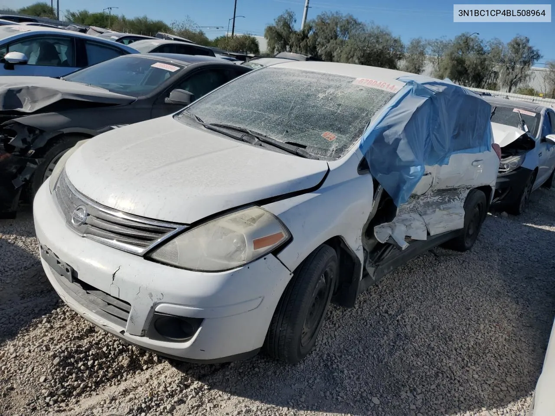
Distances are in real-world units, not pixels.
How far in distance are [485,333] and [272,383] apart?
185 centimetres

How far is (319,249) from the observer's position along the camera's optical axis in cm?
254

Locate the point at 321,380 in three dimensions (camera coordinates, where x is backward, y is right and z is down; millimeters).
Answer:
(-2645, 255, 1011)

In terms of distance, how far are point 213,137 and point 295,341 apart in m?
1.46

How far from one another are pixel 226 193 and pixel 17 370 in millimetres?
1422

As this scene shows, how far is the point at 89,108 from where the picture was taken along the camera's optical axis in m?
4.34

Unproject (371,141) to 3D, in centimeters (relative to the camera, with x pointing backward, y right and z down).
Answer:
(-296, 62, -44)

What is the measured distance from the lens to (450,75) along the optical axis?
41.4 meters

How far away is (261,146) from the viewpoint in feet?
9.68

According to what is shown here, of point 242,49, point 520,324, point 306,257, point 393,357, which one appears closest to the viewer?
point 306,257

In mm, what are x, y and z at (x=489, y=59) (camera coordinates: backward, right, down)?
(-42031, 19690, -13805)

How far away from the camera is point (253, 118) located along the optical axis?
10.8 feet

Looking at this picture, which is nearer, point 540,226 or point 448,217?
point 448,217

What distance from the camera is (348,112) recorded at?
3.19 metres

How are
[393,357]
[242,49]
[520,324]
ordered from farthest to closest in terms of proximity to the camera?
[242,49], [520,324], [393,357]

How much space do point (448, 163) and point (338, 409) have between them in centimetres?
242

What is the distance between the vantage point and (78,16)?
55938 mm

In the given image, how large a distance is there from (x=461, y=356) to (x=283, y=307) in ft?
4.97

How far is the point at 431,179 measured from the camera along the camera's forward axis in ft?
12.3

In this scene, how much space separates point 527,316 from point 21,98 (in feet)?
16.2

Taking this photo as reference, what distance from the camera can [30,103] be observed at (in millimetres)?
4188

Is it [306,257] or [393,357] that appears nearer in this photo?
[306,257]

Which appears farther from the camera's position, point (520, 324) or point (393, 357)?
point (520, 324)
